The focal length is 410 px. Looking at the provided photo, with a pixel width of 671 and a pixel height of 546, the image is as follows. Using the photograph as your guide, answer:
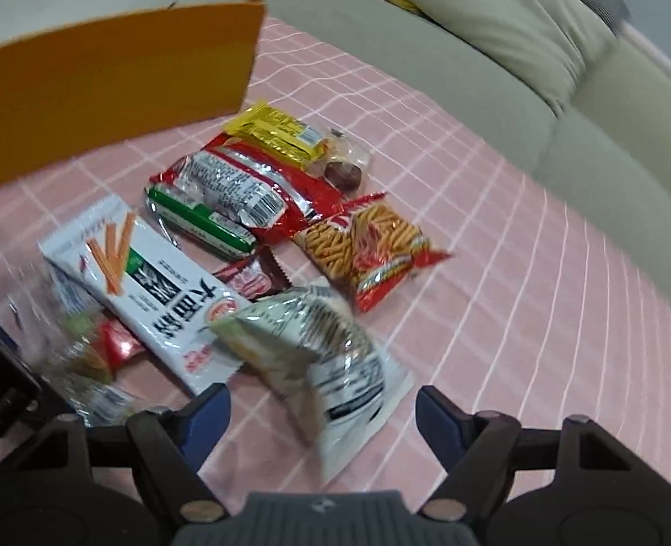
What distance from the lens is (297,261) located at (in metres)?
0.28

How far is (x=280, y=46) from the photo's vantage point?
48.6cm

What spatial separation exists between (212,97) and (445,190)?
0.24 m

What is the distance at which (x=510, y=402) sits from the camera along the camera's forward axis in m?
0.27

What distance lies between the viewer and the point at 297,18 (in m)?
0.60

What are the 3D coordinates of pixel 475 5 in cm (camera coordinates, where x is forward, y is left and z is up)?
(72.2, -30.5, 58.5)

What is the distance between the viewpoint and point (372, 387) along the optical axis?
18.0cm

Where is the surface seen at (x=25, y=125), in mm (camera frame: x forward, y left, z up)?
(215, 216, 107)

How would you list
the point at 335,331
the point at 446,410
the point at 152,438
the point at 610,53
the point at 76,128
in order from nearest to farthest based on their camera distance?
the point at 152,438, the point at 446,410, the point at 335,331, the point at 76,128, the point at 610,53

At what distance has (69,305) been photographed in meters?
0.19

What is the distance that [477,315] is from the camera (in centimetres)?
30.6

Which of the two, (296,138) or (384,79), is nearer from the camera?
(296,138)

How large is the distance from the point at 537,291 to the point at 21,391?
0.38 m

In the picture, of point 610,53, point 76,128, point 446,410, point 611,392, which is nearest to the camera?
point 446,410

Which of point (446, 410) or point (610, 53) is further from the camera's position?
point (610, 53)

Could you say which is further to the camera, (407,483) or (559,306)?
(559,306)

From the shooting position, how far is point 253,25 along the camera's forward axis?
0.29 metres

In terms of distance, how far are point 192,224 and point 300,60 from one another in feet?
1.08

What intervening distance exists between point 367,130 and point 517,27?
615mm

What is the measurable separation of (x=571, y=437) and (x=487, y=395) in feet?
0.67

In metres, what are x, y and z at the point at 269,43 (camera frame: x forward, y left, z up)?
(0.482, 0.086, 0.306)

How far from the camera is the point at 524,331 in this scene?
31.3 cm

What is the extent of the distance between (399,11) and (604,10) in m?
0.59
